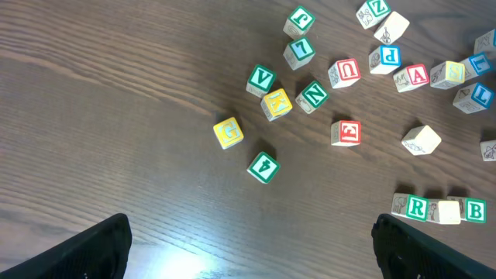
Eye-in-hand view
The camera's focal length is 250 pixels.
> What is the depth gap between the gripper fingertips and the cube seen at column 421, row 140, along the approach direction only in centimetres?
23.8 centimeters
> Sideways adjustment for the cube seen at column 421, row 140 in centimetres?
Right 23.6 centimeters
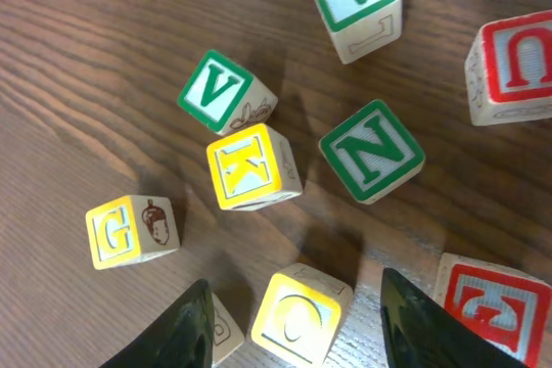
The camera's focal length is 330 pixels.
> What is the depth gap between the gripper fingertips and the green block seen at column 373, row 152, along the approach direction only in centimetres?
4.5 centimeters
> Sideways adjustment for the cube seen at column 225, row 97 in centimetres?
Left 2.7 centimeters
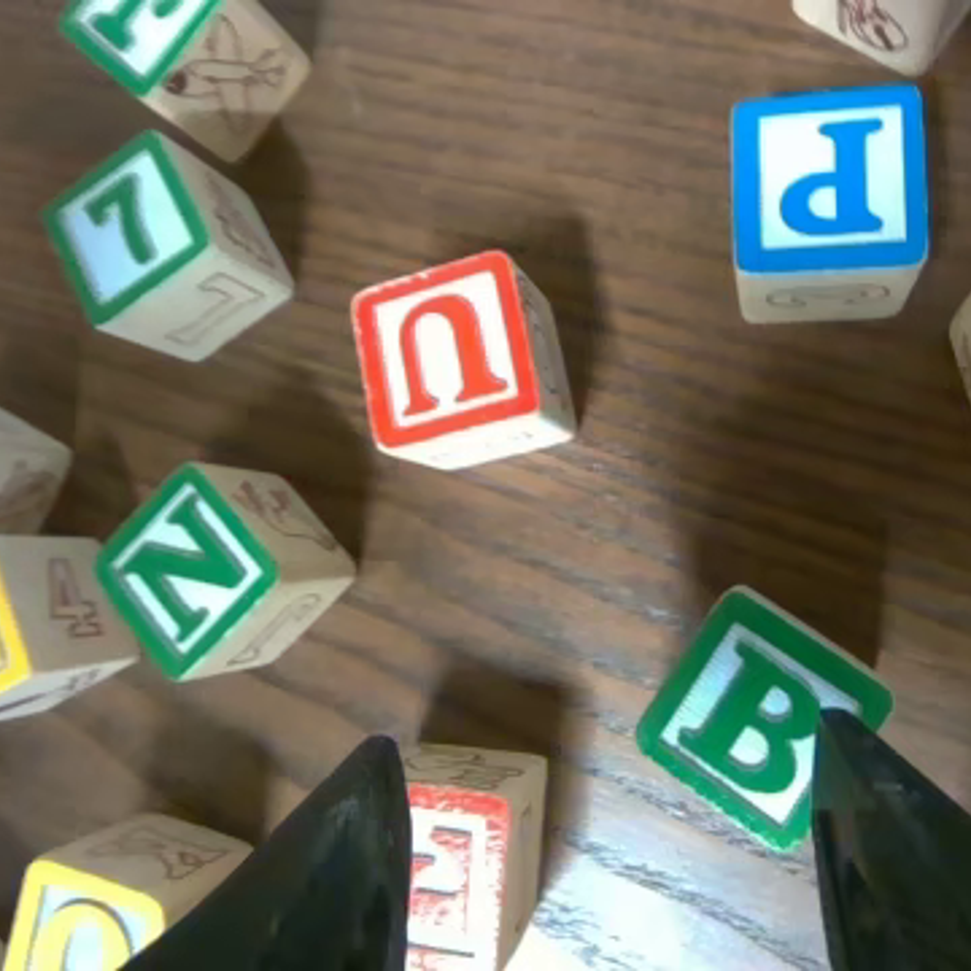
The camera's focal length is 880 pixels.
> What is the depth gap between the gripper fingertips and the green block seen at column 190, row 567, along the approach direction only in centimetres?
6.4 centimeters
> Sideways adjustment for the cube seen at column 729, row 726 in centimetres?
Right 2.2 centimeters
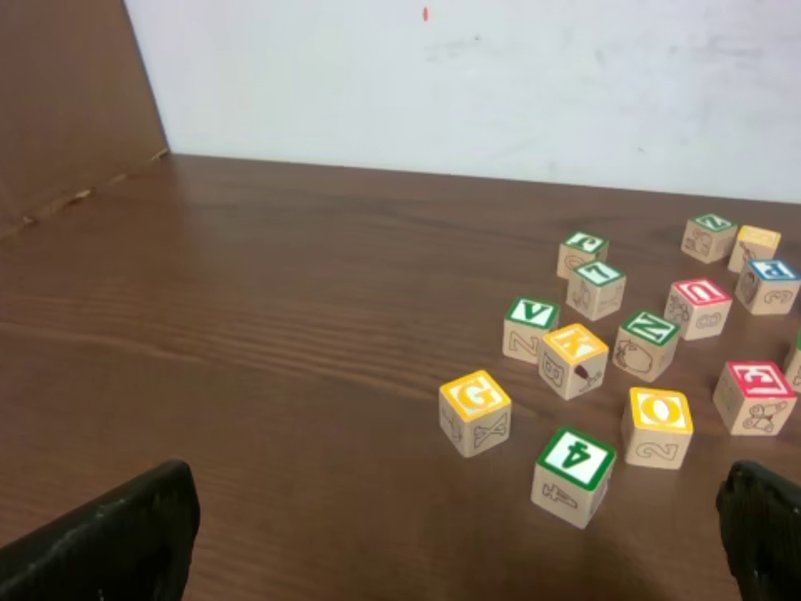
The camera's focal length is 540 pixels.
> What is the depth gap between the gripper fingertips and the cube seen at column 574, row 466, along the approach direction only in centimetres?
12.6 centimeters
> Sideways adjustment for the cube seen at column 574, row 466 in centimetres?
Right 5.8 centimeters
